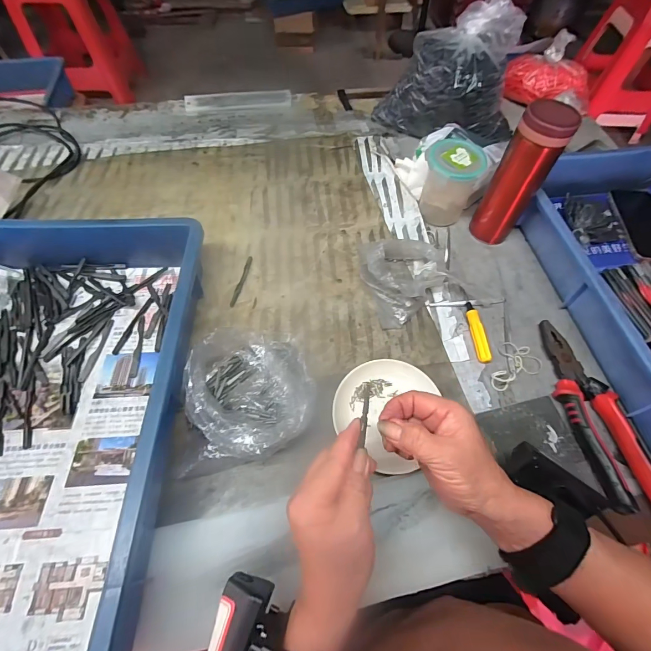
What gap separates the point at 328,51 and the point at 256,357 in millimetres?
2423

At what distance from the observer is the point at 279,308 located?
1.555ft

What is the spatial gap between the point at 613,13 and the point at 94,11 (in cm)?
230.9

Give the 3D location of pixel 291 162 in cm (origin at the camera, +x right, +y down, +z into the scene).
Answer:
(-5.7, -27.9, 60.6)

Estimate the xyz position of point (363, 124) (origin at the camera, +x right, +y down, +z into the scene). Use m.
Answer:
(0.073, -0.383, 0.667)

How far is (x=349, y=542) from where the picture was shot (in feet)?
0.810

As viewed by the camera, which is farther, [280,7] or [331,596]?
[280,7]

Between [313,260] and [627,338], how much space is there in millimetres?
381

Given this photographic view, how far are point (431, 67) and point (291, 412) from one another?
1.855 feet

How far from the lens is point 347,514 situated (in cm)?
25.5

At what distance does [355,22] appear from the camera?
2101 mm

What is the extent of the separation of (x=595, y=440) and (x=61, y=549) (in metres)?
0.521

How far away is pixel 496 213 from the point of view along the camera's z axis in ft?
1.640

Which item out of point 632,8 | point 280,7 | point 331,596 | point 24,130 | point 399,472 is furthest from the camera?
point 280,7

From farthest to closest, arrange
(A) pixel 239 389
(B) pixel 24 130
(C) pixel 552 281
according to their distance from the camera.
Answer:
(B) pixel 24 130 → (C) pixel 552 281 → (A) pixel 239 389

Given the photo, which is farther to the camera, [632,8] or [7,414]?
[632,8]

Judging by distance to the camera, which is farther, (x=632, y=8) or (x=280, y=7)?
(x=280, y=7)

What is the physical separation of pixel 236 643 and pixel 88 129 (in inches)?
29.93

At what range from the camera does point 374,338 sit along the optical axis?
1.493 feet

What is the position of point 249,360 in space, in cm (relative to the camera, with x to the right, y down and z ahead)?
(-8.4, 3.9, 41.2)

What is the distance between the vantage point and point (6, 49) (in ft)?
5.498

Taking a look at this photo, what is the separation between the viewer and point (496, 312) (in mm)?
473

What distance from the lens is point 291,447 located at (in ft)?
1.283
